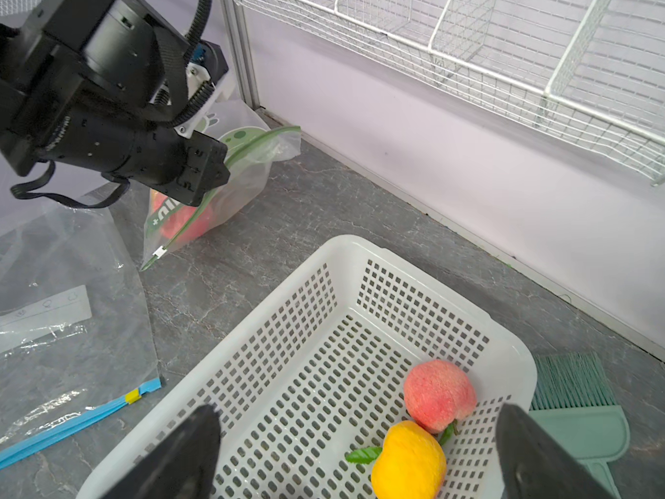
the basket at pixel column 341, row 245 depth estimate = 41 centimeters
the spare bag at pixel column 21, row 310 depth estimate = 48 centimeters
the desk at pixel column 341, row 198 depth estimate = 61 centimeters
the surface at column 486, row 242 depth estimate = 55 centimeters
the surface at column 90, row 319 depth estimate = 47 centimeters
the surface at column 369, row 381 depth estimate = 41 centimeters
